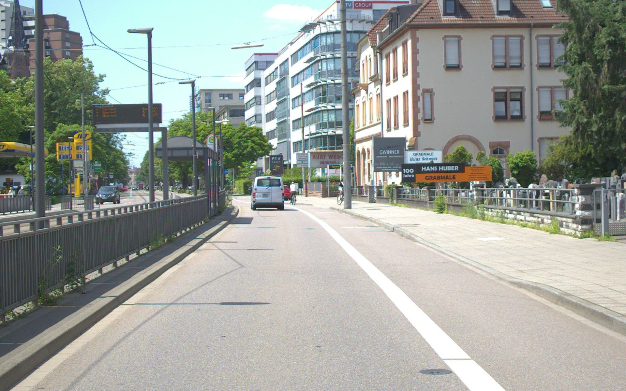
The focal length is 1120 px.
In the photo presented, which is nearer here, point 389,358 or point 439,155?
point 389,358

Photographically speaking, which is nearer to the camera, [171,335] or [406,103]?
[171,335]

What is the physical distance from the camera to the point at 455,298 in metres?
14.5

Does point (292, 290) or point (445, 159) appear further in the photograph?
point (445, 159)

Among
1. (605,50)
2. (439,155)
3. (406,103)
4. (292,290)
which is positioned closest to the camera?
(292,290)

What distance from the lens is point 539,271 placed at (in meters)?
18.4

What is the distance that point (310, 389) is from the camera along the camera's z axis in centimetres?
807

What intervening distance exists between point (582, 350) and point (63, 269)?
6299mm

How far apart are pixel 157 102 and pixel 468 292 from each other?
1055 centimetres

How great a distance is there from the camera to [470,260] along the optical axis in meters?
22.0

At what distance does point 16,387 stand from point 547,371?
13.3ft

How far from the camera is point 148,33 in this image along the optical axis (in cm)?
2385

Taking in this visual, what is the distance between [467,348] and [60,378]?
3.80 meters

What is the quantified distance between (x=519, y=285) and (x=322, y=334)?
6.32 meters

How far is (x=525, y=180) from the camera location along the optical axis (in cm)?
5994

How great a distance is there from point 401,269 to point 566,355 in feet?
33.0

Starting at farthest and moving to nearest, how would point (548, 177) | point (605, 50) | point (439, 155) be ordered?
point (439, 155), point (548, 177), point (605, 50)

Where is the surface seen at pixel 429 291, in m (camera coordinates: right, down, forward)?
(1.66, 1.39, 15.60)

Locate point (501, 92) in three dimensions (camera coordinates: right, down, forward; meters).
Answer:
(12.36, -6.38, 72.26)

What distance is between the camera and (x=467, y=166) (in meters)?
60.0

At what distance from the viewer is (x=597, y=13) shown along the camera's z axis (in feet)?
105

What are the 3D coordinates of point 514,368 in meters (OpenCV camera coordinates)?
(1.62, 1.40, 8.92)

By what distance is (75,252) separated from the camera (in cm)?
1395
